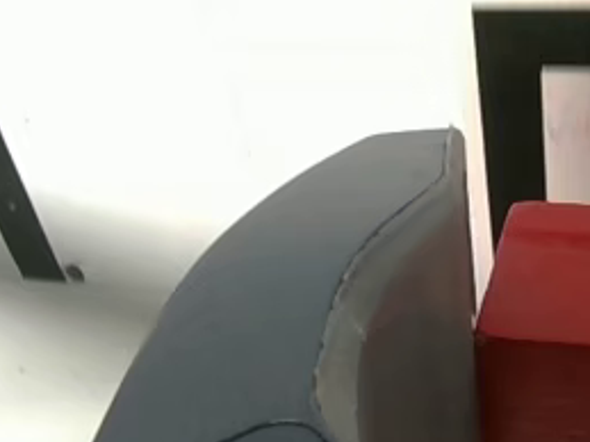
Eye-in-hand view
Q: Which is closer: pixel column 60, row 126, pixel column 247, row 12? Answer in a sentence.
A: Of pixel column 60, row 126 and pixel column 247, row 12, the one in front from the camera's view is pixel column 247, row 12.
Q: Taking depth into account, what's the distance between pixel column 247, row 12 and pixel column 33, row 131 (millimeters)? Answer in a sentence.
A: The estimated distance from pixel column 33, row 131 to pixel column 247, row 12 is 99 millimetres.
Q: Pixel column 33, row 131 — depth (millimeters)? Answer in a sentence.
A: The range from the camera to pixel column 33, row 131 is 322 millimetres.
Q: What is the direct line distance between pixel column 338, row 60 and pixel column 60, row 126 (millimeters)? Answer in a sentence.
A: The 3D distance between pixel column 338, row 60 and pixel column 60, row 126 comes to 107 millimetres.
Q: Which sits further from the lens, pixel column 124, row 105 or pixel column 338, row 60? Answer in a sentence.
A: Of pixel column 338, row 60 and pixel column 124, row 105, the one with the larger depth is pixel column 124, row 105.
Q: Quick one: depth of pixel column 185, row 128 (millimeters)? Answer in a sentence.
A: From the lens, pixel column 185, row 128 is about 296 millimetres away.
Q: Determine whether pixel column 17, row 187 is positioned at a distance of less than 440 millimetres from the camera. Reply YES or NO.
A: YES.
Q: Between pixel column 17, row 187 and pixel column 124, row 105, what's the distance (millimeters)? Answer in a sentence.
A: A straight line from pixel column 17, row 187 to pixel column 124, row 105 would be 65 millimetres long.
